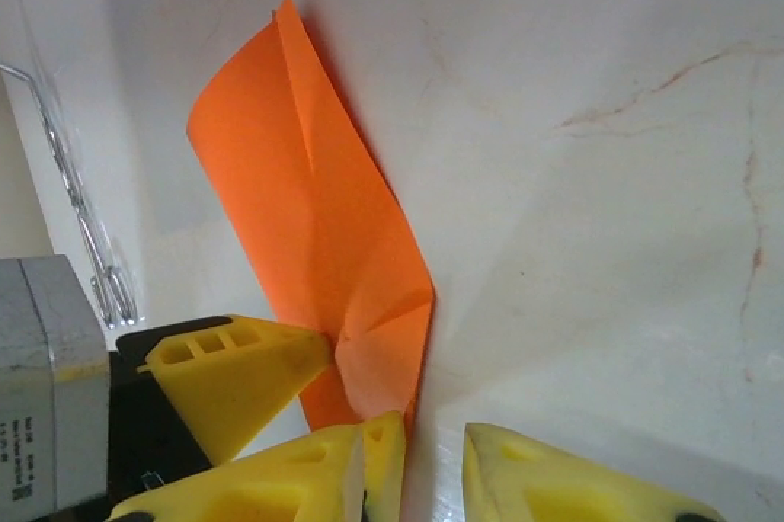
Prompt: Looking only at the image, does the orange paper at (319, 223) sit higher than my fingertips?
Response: Yes

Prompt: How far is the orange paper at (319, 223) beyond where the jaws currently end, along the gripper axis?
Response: 10.8 centimetres

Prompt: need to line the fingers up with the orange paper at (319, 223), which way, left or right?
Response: Left

